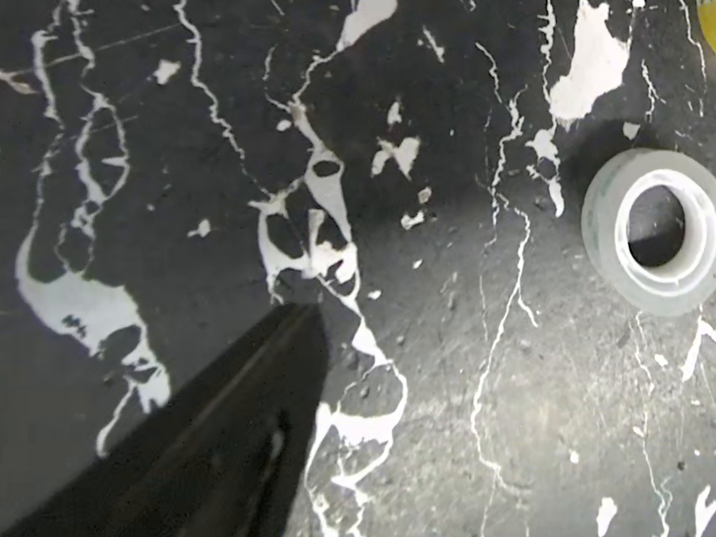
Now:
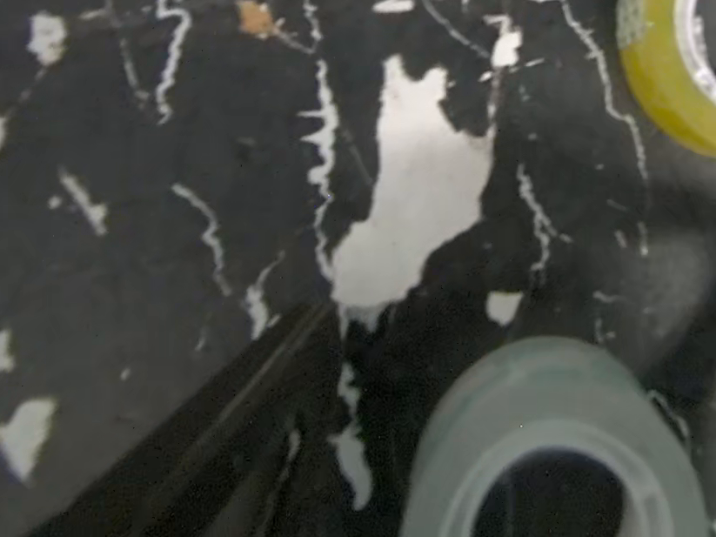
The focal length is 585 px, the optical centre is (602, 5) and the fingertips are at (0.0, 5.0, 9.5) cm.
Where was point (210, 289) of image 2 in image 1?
[492, 98]
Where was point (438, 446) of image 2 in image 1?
[600, 189]
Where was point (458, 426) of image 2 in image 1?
[614, 178]
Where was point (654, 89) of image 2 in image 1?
out of view
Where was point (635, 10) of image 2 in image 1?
out of view
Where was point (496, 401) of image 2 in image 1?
[632, 165]
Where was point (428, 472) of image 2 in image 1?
[596, 202]
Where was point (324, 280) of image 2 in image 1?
[546, 102]
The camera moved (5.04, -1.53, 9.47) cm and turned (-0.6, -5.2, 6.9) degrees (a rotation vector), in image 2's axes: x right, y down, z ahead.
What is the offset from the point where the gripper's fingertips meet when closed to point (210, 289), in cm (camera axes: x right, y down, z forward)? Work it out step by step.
Match in image 1: (492, 98)
Lens distortion: small
Without the rotation = (492, 98) rotated by (0.6, 5.2, -6.9) degrees = (558, 100)
Parallax in x = 558 − 210 = 348 px
Pixels from centre = 558 − 602 = -44 px
Depth = (focal length × move right − pixels from centre × move ahead) / parallax = (585 × 5.04 − (-44) × 9.47) / 348 = (2948.4 − (-416.68)) / 348 = 3365.08 / 348 = 9.7 cm
Right of the camera ≈ -6.5 cm
Down from the camera ≈ 4.4 cm
Offset = (right, down, depth) − fingertips = (-6.5, 4.4, 9.7) − (0.0, 5.0, 9.5) = (-6.5, -0.6, 0.2) cm
Is that point where the fingertips would close? no
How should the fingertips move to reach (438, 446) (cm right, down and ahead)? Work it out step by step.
Match in image 1: (600, 189)
Lens distortion: small
Without the rotation = (600, 189) rotated by (0.6, 5.2, -6.9) degrees = (675, 179)
Parallax in y = 179 − 446 = -267 px
Pixels from centre = 179 − 5 = 174 px
Depth = (focal length × move down − pixels from centre × move ahead) / parallax = (585 × (-1.53) − 174 × 9.47) / (-267) = (-895.05 − 1647.78) / (-267) = -2542.83 / (-267) = 9.5 cm
Right of the camera ≈ -2.7 cm
Down from the camera ≈ 6.7 cm
Offset = (right, down, depth) − fingertips = (-2.7, 6.7, 9.5) − (0.0, 5.0, 9.5) = (-2.7, 1.7, 0.0) cm
Is that point where the fingertips would close? maybe
